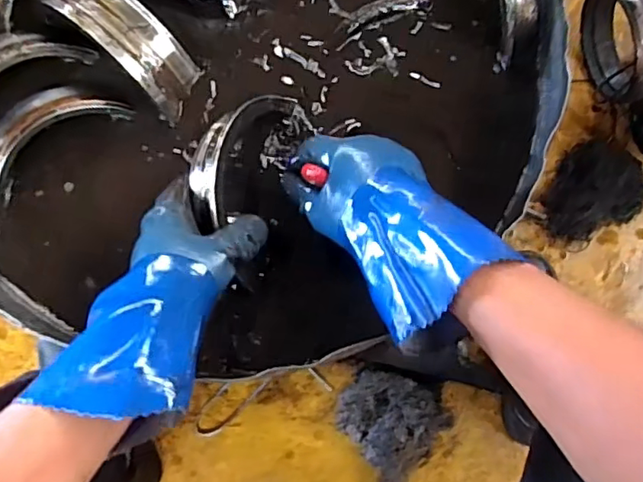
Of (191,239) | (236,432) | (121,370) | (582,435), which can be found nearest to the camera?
(582,435)

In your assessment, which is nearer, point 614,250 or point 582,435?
point 582,435

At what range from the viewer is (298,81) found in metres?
0.541

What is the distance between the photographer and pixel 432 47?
1.782 ft

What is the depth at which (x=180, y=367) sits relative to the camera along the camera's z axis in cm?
34.9

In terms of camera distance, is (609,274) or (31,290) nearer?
(31,290)

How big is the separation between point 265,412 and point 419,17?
0.580 m

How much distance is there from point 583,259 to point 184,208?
2.182ft

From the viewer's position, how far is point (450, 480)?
2.703 ft

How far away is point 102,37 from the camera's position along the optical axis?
19.46 inches

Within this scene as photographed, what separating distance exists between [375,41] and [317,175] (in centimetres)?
20.3

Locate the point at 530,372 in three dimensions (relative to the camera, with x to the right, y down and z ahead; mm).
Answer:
(123, 77, 323)

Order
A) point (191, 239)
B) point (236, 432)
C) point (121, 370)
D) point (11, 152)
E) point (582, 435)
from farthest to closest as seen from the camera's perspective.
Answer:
point (236, 432) > point (11, 152) > point (191, 239) > point (121, 370) > point (582, 435)

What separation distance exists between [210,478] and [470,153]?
0.599m

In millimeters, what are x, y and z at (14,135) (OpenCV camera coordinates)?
(-261, -91, 503)

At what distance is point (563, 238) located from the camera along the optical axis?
86.9cm

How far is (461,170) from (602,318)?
0.238 m

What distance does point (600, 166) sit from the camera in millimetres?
839

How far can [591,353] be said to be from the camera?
30.1 cm

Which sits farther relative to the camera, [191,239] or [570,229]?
[570,229]

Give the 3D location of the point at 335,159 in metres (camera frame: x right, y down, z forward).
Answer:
(0.012, -0.061, 0.417)

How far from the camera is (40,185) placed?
53.7cm

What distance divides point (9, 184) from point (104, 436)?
0.281 meters
